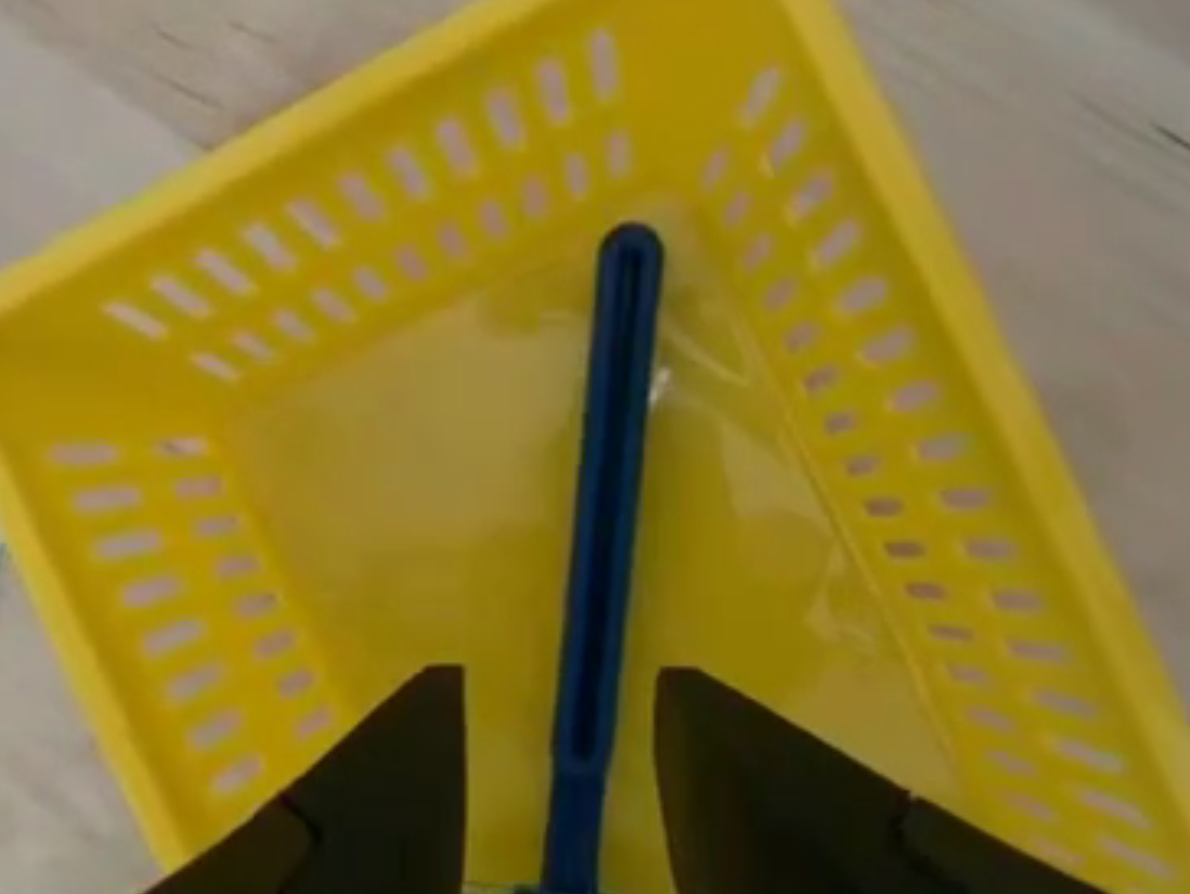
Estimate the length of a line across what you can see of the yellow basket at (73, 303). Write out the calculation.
True span ≈ 11.3 cm
Opposite edges: (136, 814), (1024, 382)
Span in pixels = √((1024 - 136)² + (814 - 382)²) = 988 px
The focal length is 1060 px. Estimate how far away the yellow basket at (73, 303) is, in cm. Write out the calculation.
Depth = focal length × true span / span in pixels = 1060 × 11.3 / 988 = 12.1 cm
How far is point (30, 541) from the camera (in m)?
0.129
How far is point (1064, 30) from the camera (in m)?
0.163
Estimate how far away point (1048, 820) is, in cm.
14.7
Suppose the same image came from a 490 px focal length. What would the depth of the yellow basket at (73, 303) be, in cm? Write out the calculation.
Depth = focal length × true span / span in pixels = 490 × 11.3 / 988 = 5.6 cm
